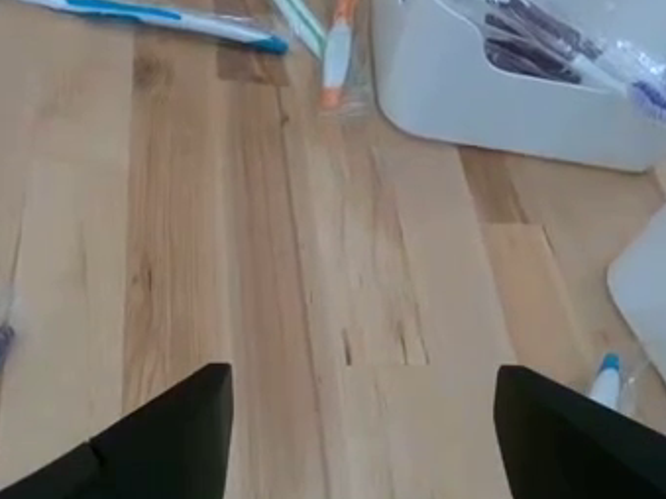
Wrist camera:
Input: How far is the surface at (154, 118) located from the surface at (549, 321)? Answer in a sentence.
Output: Measured in 3D, the distance from the surface at (154, 118) to the surface at (549, 321) is 22 cm.
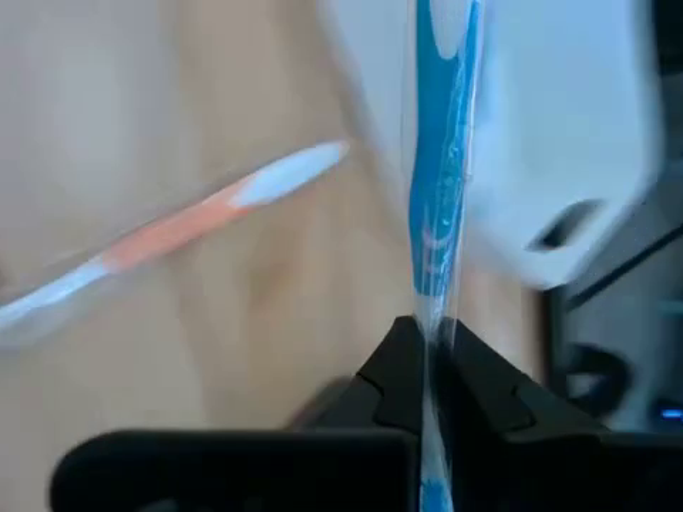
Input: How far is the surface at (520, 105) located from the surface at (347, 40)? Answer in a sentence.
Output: Measured in 3D, the distance from the surface at (520, 105) to the surface at (347, 40) is 13 cm.
